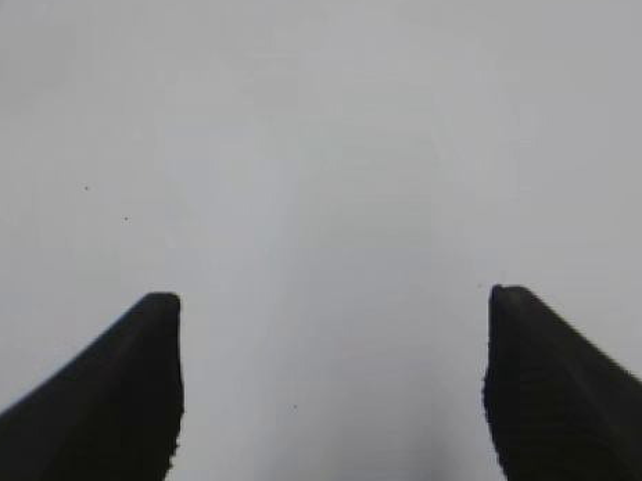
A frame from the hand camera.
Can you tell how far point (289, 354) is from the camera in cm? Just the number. 35.1
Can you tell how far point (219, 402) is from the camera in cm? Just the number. 33.6
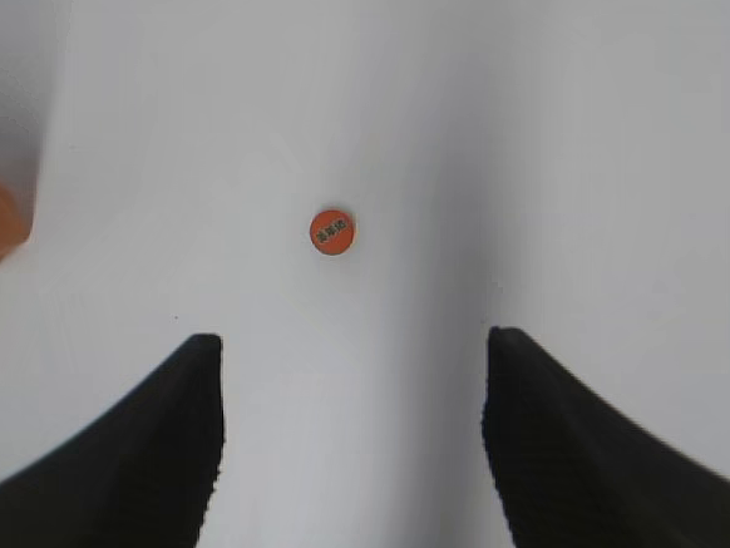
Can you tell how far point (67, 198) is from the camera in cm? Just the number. 40.9
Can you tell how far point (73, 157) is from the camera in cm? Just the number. 41.0
